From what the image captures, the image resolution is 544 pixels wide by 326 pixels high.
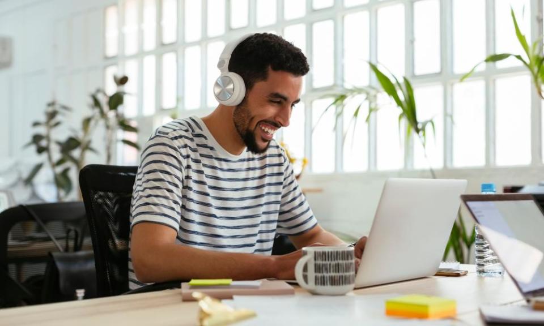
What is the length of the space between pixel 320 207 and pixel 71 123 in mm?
3101

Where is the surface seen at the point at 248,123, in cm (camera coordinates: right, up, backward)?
(-7, 11, -190)

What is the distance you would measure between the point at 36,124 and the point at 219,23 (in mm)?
1773

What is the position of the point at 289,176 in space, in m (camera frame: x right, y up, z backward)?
(0.05, -0.04, -2.10)

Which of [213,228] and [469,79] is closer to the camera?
[213,228]

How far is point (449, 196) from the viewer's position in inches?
56.6

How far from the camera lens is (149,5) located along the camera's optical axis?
5828mm

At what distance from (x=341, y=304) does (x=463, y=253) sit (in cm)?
238

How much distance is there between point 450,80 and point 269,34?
210cm

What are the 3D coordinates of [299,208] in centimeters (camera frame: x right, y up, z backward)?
(8, -14, -207)

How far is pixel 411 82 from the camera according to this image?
3947 millimetres

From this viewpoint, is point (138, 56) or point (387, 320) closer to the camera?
point (387, 320)

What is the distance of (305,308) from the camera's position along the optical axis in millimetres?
1025

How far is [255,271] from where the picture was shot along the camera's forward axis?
1.40m

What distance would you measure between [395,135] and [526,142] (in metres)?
0.81

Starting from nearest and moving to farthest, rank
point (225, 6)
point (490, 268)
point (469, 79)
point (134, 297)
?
point (134, 297) → point (490, 268) → point (469, 79) → point (225, 6)

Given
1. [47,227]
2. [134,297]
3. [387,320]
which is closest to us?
[387,320]

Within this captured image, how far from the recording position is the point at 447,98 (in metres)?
3.78

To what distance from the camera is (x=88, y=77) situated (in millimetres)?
6320

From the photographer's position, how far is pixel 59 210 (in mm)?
2682

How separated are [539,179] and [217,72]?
2.60 m

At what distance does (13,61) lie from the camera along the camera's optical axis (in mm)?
7176

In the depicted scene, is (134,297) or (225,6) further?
(225,6)
